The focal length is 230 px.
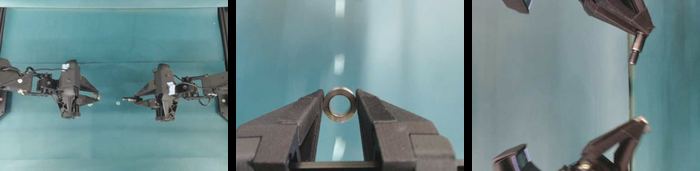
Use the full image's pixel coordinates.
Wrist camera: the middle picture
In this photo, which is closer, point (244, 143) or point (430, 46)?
point (244, 143)

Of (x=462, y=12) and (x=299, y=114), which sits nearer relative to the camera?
(x=299, y=114)

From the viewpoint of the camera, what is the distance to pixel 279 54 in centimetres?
23.5

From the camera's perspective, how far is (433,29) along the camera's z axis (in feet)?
0.85

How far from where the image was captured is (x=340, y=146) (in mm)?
206

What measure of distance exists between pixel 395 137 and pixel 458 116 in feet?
0.60

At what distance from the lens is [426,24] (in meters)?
0.26

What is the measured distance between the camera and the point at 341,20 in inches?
10.01

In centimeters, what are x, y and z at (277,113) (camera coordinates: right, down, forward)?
(-2.8, 1.2, 9.3)

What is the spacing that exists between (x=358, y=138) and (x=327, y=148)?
30 millimetres

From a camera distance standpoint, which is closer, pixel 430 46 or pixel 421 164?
pixel 421 164

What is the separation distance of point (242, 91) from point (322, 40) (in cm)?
9.5

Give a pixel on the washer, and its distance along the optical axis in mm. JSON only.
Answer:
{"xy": [340, 104], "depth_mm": 220}

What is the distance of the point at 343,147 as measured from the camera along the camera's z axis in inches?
8.10

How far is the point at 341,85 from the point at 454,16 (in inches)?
6.39

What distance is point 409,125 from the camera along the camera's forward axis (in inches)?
3.08

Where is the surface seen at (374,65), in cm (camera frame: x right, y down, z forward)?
(3.0, -1.9, 23.8)

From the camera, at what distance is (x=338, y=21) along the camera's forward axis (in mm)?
254
